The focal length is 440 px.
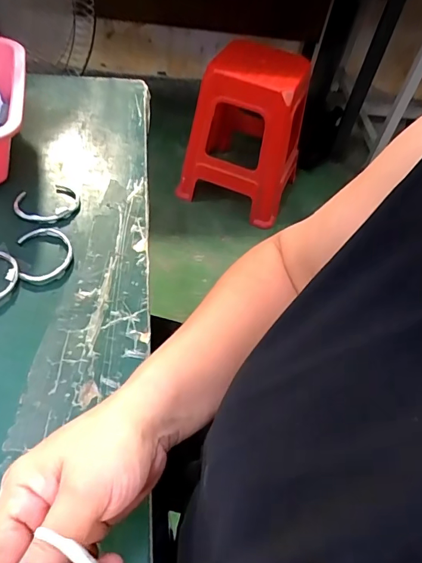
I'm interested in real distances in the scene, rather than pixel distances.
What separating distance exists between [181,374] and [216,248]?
1.23 metres

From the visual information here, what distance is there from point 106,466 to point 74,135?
0.45 m

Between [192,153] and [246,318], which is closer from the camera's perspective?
[246,318]

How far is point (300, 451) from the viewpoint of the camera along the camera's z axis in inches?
7.39

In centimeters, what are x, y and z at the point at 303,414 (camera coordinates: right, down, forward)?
(4.1, 6.0, 19.5)

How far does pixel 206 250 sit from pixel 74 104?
906 millimetres

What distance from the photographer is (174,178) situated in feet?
5.13

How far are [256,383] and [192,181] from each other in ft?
4.37

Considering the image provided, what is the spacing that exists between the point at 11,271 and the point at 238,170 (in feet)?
3.57

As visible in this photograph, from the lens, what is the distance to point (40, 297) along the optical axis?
39.9 cm

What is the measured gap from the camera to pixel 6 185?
0.48 metres

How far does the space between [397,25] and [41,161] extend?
176.9 cm

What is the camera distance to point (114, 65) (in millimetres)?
1890

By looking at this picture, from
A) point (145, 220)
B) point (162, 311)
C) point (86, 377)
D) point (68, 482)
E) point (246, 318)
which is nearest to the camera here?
point (68, 482)

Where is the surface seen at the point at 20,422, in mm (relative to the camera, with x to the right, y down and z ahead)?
(-143, 106, 328)

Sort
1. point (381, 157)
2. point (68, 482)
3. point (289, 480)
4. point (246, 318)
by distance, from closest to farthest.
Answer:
point (289, 480)
point (68, 482)
point (381, 157)
point (246, 318)

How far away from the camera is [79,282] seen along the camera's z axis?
0.41 m

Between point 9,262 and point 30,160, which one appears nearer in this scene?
point 9,262

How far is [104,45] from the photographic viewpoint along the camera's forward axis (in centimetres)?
170.1

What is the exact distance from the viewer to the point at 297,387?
205 mm

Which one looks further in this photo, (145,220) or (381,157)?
(145,220)

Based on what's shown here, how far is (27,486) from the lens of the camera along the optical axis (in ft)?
0.71

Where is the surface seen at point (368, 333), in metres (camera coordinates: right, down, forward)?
(0.069, 0.023, 0.191)
